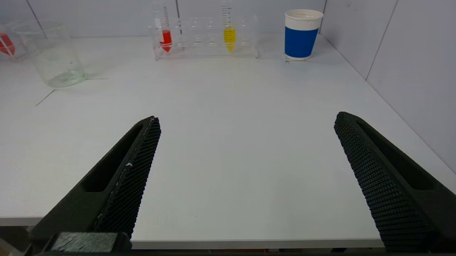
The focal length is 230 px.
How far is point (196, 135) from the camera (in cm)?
32.6
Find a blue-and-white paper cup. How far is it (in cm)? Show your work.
Location: (303, 20)
Edge pixels: (285, 34), (316, 35)
Span in the image = √((316 − 285)² + (35 − 34)²) = 31 px
True span ≈ 6.3 cm
Distance from the camera = focal length × true span ÷ span in the image = 230 × 6.3 ÷ 31 = 46.7 cm
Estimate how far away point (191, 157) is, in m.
0.293
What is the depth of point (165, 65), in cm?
51.1
